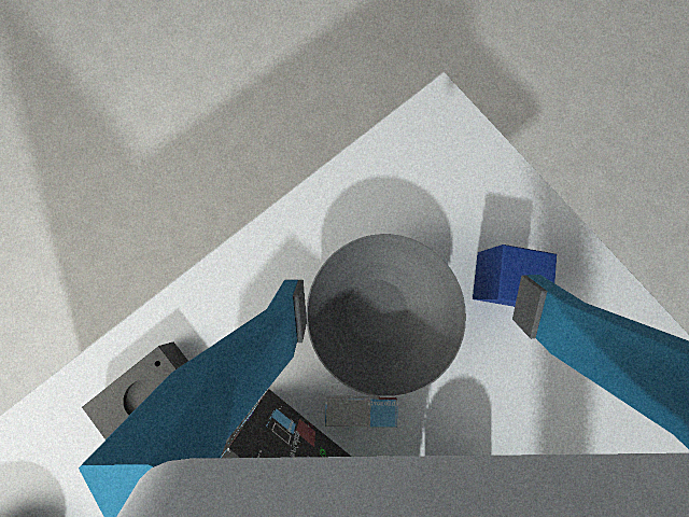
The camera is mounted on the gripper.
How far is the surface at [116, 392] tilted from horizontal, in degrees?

0°.

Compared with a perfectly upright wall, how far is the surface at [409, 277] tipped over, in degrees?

41°.

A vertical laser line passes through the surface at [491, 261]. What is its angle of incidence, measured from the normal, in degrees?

90°.

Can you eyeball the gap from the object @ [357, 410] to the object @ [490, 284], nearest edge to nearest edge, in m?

0.130 m.

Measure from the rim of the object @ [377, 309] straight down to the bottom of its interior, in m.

0.053 m.

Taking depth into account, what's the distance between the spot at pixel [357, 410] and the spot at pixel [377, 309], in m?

0.099 m.

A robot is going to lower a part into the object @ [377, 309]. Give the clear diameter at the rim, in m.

0.137 m.

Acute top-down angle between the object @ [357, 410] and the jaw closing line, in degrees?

3°.

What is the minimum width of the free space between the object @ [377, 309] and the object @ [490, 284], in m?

0.035 m.

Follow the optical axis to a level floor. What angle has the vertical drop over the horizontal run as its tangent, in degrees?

82°.

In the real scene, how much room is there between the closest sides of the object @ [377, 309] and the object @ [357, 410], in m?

0.037 m.

